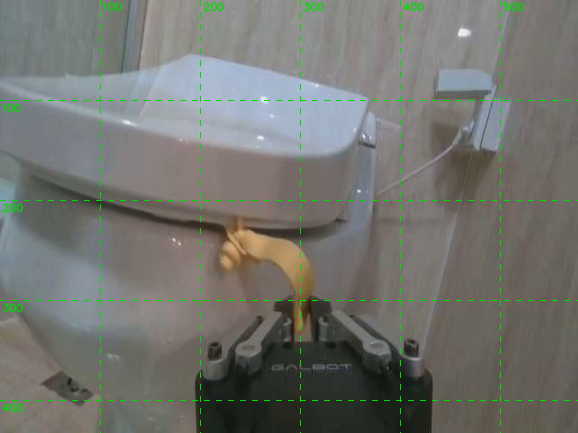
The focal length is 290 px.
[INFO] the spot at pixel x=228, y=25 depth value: 0.801 m
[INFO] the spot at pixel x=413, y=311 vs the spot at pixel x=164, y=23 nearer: the spot at pixel x=413, y=311
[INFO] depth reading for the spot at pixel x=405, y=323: 0.712 m
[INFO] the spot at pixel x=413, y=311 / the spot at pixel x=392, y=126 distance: 0.343 m
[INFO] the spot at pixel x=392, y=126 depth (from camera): 0.718 m
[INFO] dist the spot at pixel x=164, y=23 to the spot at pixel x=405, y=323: 0.901 m
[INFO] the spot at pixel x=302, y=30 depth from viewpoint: 0.764 m
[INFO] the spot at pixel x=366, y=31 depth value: 0.730 m
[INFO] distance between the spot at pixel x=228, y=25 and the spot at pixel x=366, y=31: 0.367 m
